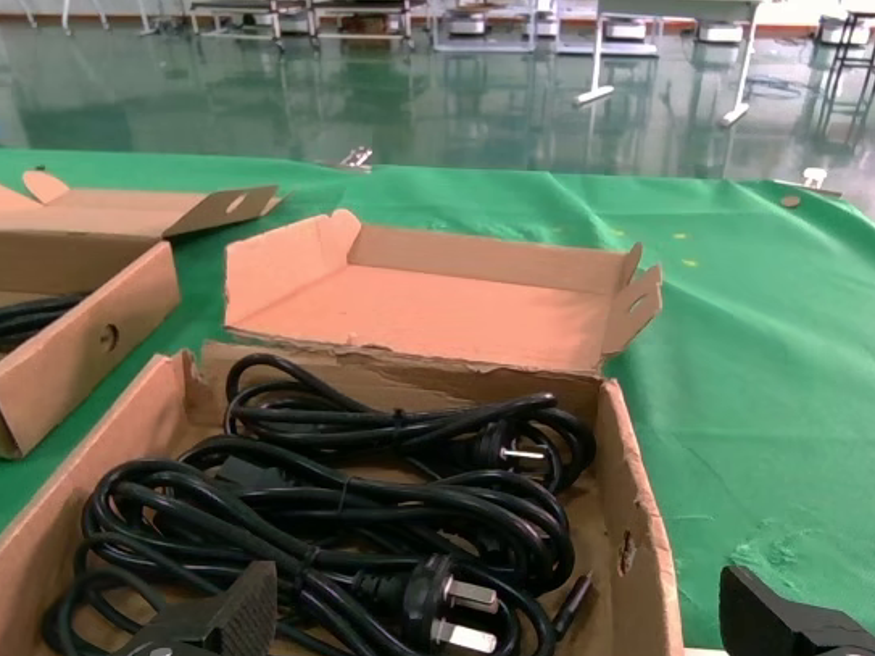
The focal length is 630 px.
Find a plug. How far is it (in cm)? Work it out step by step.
Pixel: (419, 600)
Edge pixels: (361, 598), (499, 606)
Apparent size = √((499 - 361)² + (606 - 598)²) = 138 px
Real size ≈ 5.3 cm
Depth = focal length × real size / apparent size = 630 × 5.3 / 138 = 24.2 cm
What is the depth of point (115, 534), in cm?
25.5
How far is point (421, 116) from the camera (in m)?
3.46
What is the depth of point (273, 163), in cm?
74.9
